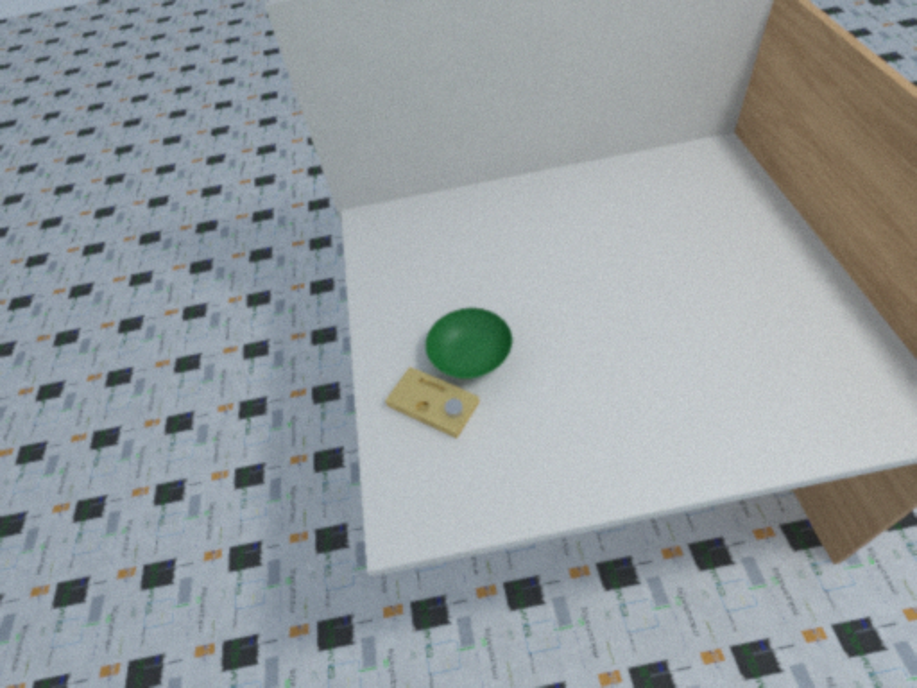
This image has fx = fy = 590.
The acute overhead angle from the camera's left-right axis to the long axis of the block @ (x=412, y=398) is 30 degrees.
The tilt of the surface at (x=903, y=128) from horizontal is 90 degrees.
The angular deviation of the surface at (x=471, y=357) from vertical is 90 degrees.
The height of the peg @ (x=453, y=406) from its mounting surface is 15 mm.
